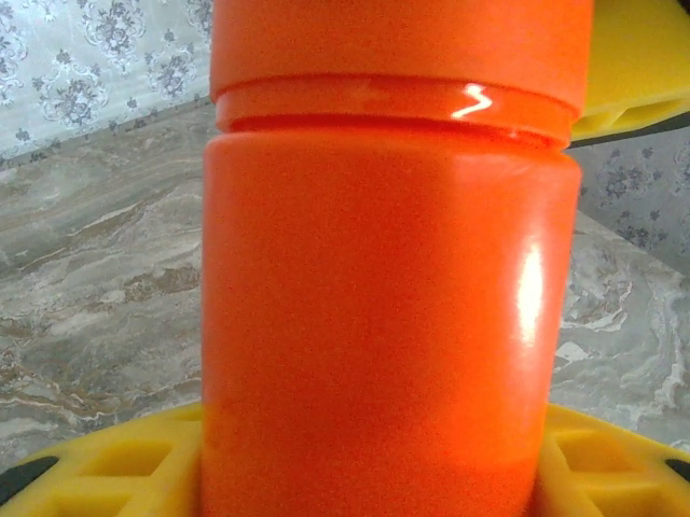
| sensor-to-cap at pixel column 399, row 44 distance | 4.5 cm |
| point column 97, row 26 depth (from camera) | 41.0 cm |
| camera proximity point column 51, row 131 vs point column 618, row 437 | point column 618, row 437 |
